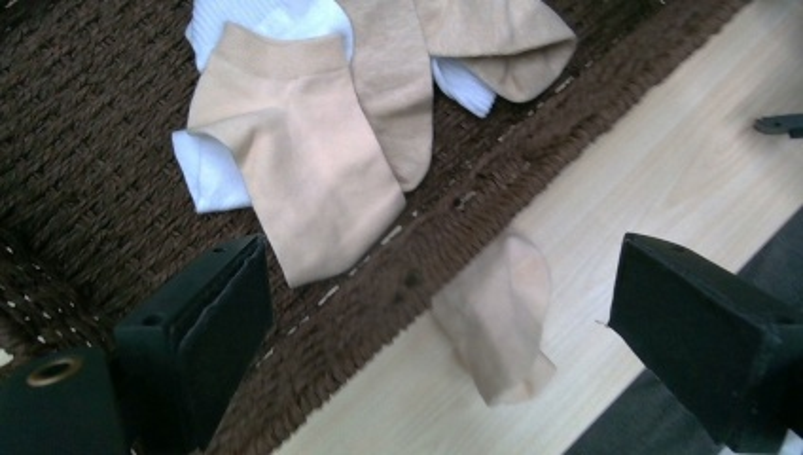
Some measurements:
If the camera were centred on the beige sock at [275, 107] and should pan to centre the white sock at [461, 86], which pan direction would be an error, left or right?
[A] left
[B] right
A
If the beige sock at [275, 107] were pushed straight away from the white sock at [461, 86], which way would it move from the camera's view, left or right?
[A] right
[B] left
B
